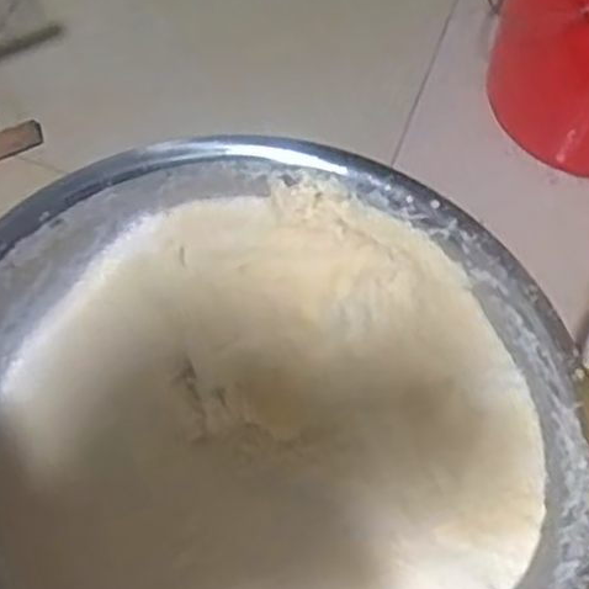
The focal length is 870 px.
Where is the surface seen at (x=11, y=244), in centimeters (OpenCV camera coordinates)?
(-28.7, -5.1, 85.8)

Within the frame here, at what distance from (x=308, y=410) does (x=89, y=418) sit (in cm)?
23.2

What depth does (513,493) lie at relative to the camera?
81.6 cm

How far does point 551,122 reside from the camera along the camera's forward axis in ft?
3.582

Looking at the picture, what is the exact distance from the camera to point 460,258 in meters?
0.901

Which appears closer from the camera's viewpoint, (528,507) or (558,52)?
(528,507)

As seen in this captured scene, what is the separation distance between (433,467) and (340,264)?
0.749 ft

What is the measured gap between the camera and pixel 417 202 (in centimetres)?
91.1

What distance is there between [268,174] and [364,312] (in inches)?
8.01

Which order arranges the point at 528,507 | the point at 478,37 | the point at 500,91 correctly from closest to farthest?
the point at 528,507 → the point at 500,91 → the point at 478,37

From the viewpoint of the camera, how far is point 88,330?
925 millimetres

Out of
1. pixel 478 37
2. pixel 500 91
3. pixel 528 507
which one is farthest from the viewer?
pixel 478 37

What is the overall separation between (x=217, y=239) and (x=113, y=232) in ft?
0.387

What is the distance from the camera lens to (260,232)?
0.943 metres

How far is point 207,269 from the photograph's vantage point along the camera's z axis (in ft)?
3.027

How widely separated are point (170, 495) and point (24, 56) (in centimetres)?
66.7

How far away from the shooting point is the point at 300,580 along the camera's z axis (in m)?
0.867

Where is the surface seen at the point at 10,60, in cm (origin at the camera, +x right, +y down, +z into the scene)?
(-39.3, -32.4, 116.4)

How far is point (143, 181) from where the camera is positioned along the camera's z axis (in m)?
0.922

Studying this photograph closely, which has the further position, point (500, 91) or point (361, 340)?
point (500, 91)

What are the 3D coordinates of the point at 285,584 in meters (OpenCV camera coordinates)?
(-0.010, 0.286, 0.869)

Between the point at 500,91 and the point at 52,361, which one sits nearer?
the point at 52,361

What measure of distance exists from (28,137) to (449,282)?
57.9 centimetres
